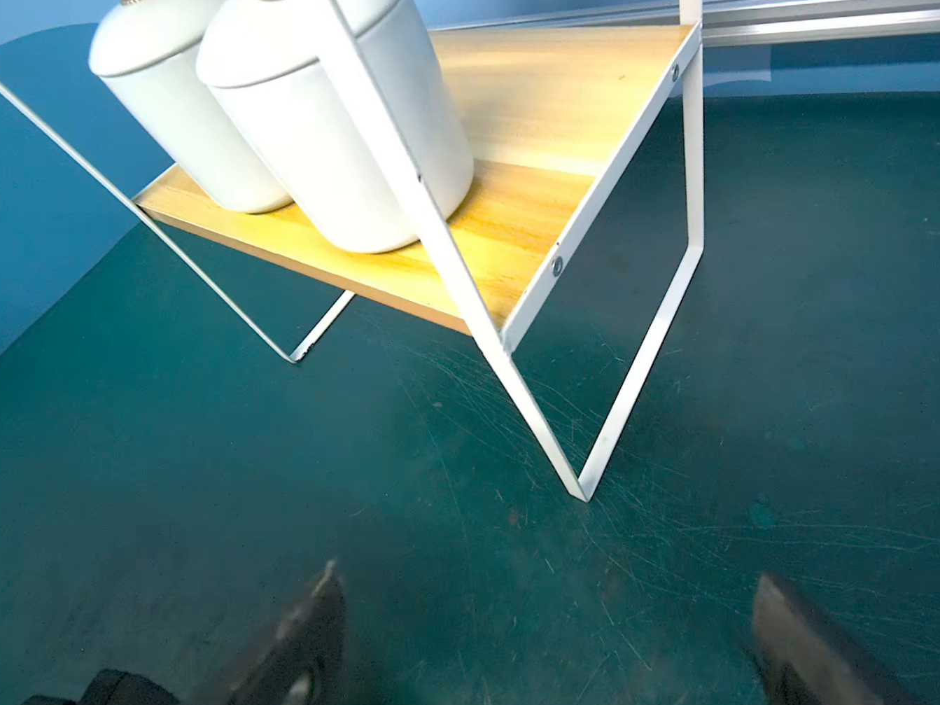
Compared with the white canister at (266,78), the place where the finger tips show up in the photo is lower.
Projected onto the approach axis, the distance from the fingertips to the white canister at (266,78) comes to 4.0 inches.
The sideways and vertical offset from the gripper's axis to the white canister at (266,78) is 3.4 inches to the left and 3.6 inches up.
